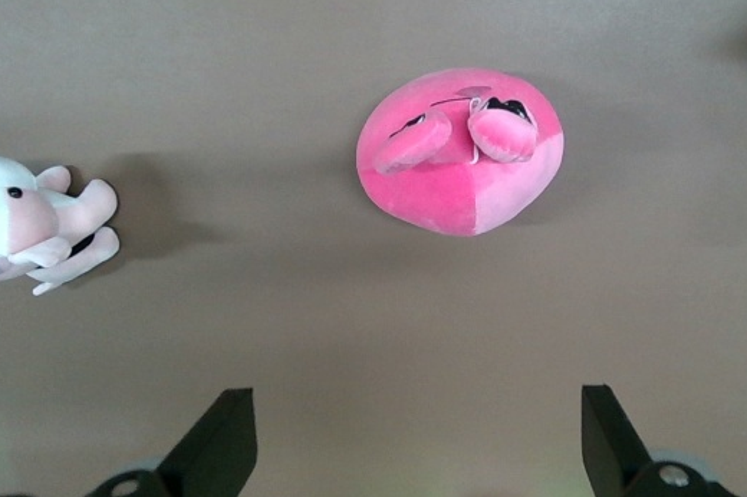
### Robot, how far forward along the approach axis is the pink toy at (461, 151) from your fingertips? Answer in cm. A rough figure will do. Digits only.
27

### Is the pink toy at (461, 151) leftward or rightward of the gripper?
right

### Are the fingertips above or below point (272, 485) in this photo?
above

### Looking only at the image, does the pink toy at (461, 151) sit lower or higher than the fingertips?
higher

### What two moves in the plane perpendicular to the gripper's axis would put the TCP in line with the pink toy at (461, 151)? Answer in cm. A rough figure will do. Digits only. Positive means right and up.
2, 6

